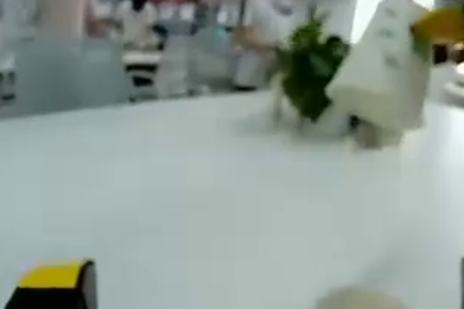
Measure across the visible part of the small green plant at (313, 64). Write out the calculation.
True span ~ 24.9 cm
Opposite edges: (286, 99), (336, 36)
Apparent span = sqrt((336 - 286)**2 + (99 - 36)**2) = 80 px
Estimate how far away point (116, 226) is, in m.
0.414
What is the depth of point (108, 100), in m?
1.101
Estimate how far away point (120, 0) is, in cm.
437.3
